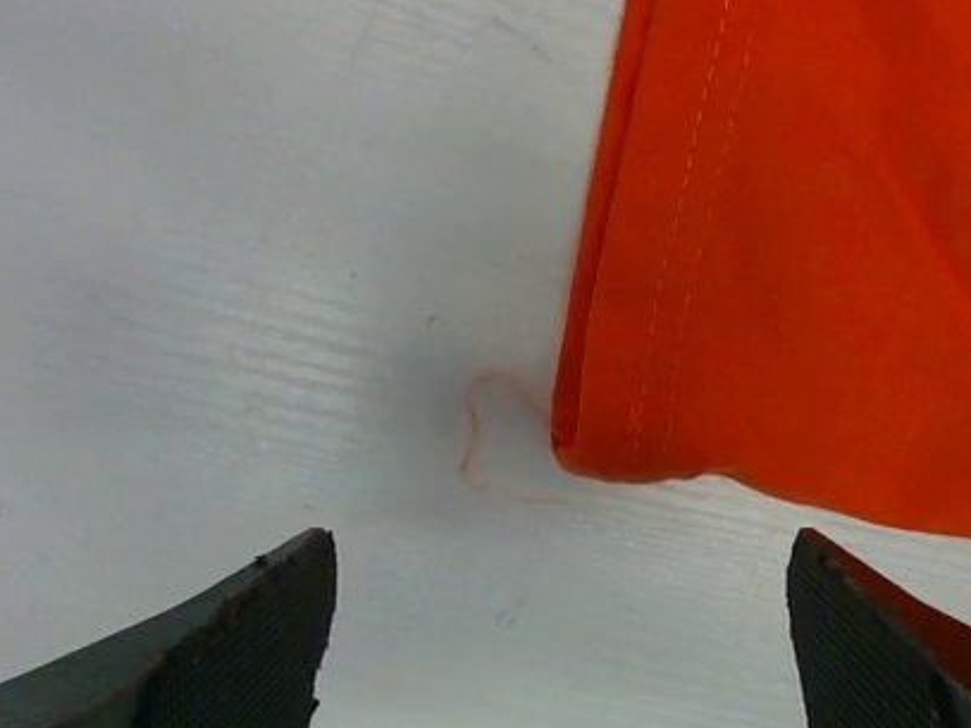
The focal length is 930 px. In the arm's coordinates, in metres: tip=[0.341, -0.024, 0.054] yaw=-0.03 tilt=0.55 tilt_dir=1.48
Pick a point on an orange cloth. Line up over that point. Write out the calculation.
Orange cloth: at (965, 239)
Where the gripper would land: (551, 495)
Gap right in the picture ≈ 0.078 m
Gap up in the picture ≈ 0.053 m
Picture right, in the arm's axes = (cos(yaw), sin(yaw)) = (cos(-0.03), sin(-0.03)) = (1.000, -0.030)
Picture up, in the arm's axes = (-sin(yaw), cos(yaw)) = (0.030, 1.000)
Move = gap right × picture right + gap up × picture up = 0.078 × (1.000, -0.030) + 0.053 × (0.030, 1.000) = (0.080, 0.051) m
Target = tip + move = (0.341, -0.024) + (0.080, 0.051) = (0.421, 0.027) m
Length of the move = √(0.080² + 0.051²) = 0.095 m
Lined up before moving (within 0.02 m)? 0.095 ≥ 0.02, so no
